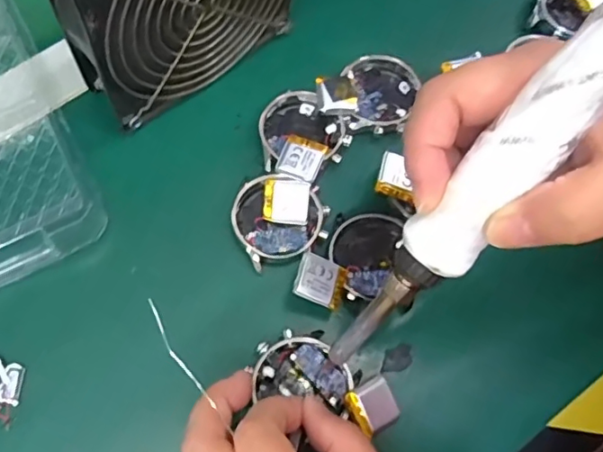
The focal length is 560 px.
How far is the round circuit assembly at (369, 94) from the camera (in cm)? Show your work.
Edges: (317, 86), (420, 86)
Real size ≈ 5.8 cm
Apparent size = 420 - 317 = 103 px
Depth = focal length · real size / apparent size = 560 · 5.8 / 103 = 31.5 cm
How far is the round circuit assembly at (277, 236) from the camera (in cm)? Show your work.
Edges: (236, 239), (316, 191)
Real size ≈ 4.8 cm
Apparent size = √((316 - 236)² + (239 - 191)²) = 93 px
Depth = focal length · real size / apparent size = 560 · 4.8 / 93 = 28.9 cm
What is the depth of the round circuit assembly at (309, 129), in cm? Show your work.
Edges: (257, 132), (347, 132)
Real size ≈ 4.8 cm
Apparent size = 347 - 257 = 90 px
Depth = focal length · real size / apparent size = 560 · 4.8 / 90 = 29.9 cm
